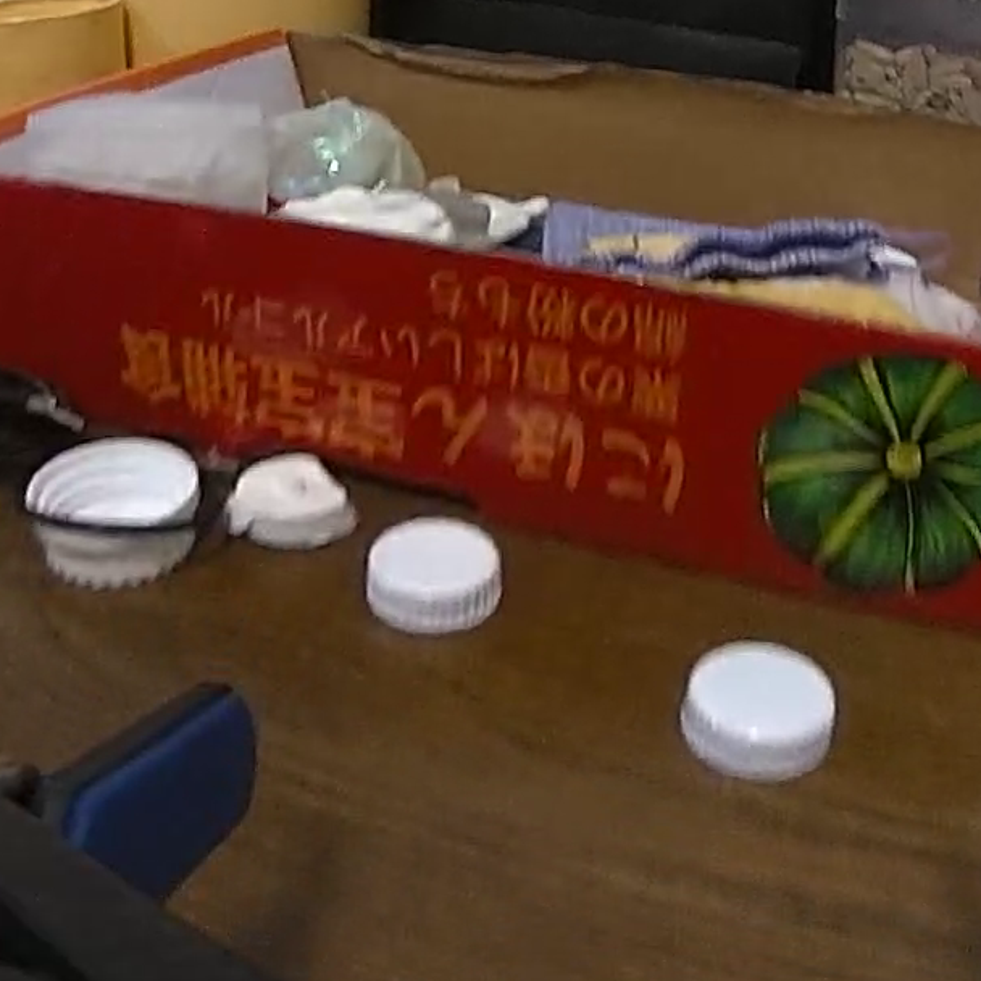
The red box at (x=584, y=404), as compared with the white cap at (x=757, y=710), is found further to the left in the image.
The way the white cap at (x=757, y=710) must go, vertically in the frame, to land at the red box at (x=584, y=404) is up.
